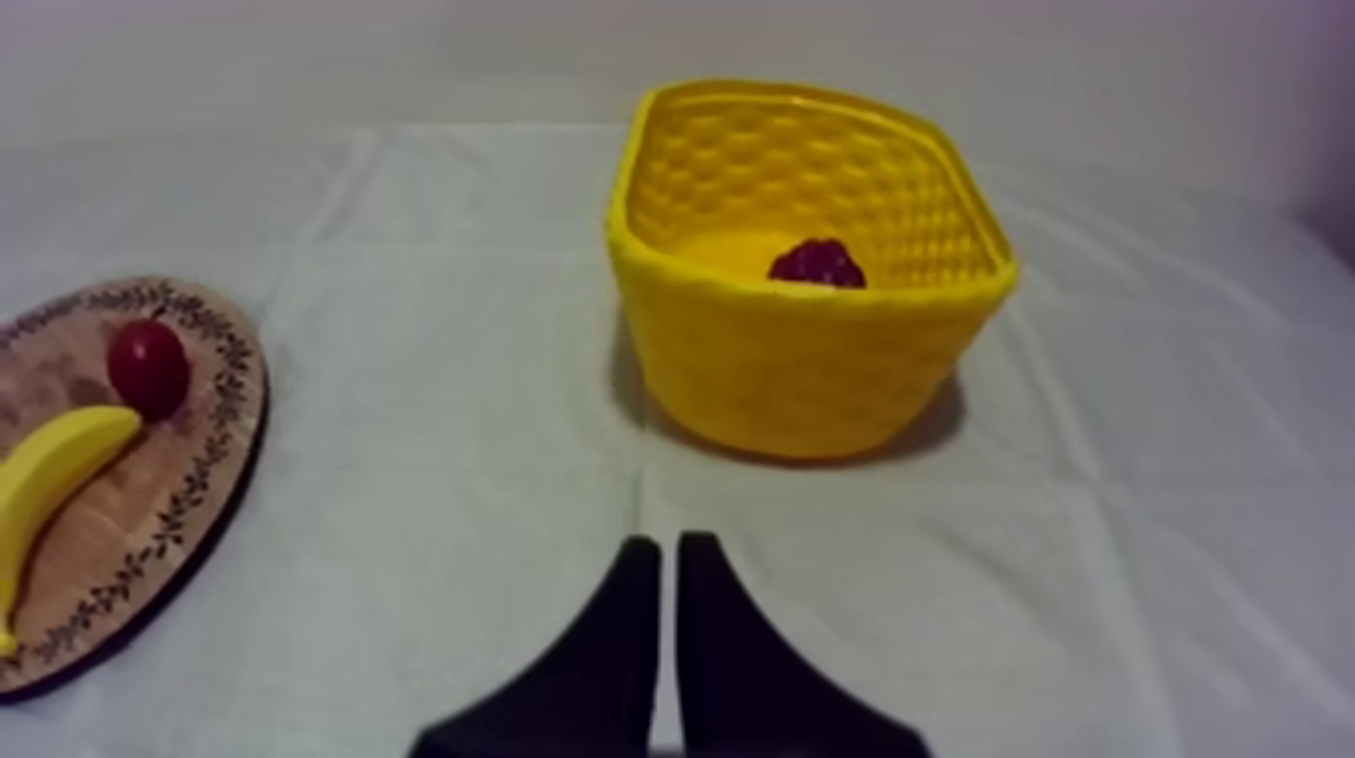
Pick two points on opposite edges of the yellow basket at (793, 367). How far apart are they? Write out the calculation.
True size ~ 15.9 cm
Opposite edges: (607, 225), (984, 319)
Apparent size = sqrt((984 - 607)**2 + (319 - 225)**2) = 389 px
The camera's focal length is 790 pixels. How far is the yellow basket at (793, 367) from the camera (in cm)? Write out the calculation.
Distance = focal length * true size / apparent size = 790 * 15.9 / 389 = 32.3 cm
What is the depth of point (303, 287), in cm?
43.8
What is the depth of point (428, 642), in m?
0.279
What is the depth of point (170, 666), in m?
0.251
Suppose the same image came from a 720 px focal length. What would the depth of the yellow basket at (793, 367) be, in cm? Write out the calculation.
Distance = focal length * true size / apparent size = 720 * 15.9 / 389 = 29.4 cm
